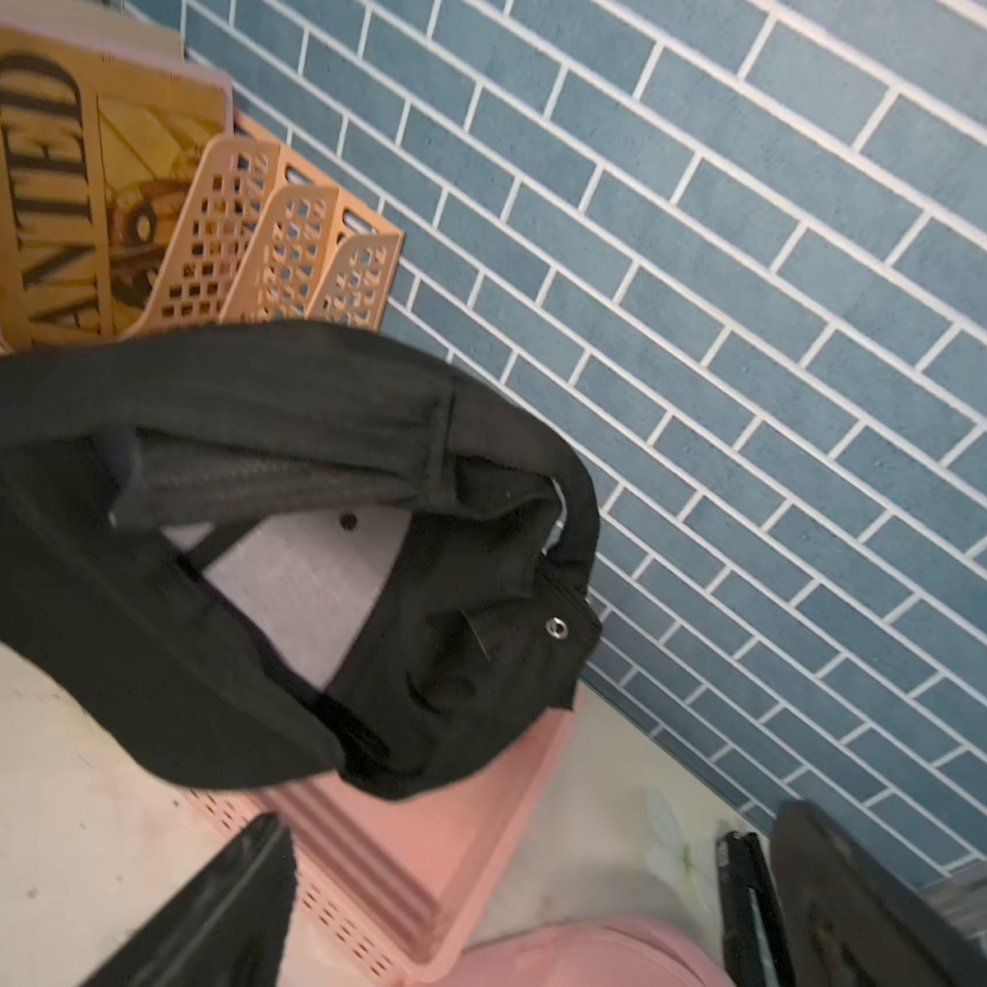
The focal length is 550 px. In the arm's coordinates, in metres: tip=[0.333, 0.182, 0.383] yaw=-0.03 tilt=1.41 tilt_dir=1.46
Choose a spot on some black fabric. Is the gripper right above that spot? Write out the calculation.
Black fabric: at (284, 416)
Spot straight below the gripper: below the image
Error right in the image ≈ -0.071 m
Error up in the image ≈ 0.090 m
Image right, in the arm's axes = (cos(yaw), sin(yaw)) = (cos(-0.03), sin(-0.03)) = (1.000, -0.030)
Image up, in the arm's axes = (-sin(yaw), cos(yaw)) = (0.030, 1.000)
Move = error right × image right + error up × image up = -0.071 × (1.000, -0.030) + 0.090 × (0.030, 1.000) = (-0.068, 0.092) m
Goal = tip + move = (0.333, 0.182) + (-0.068, 0.092) = (0.265, 0.274) m
Distance to move = √((-0.068)² + 0.092²) = 0.114 m
Lined up (within 0.02 m)? 0.114 ≥ 0.02, so no
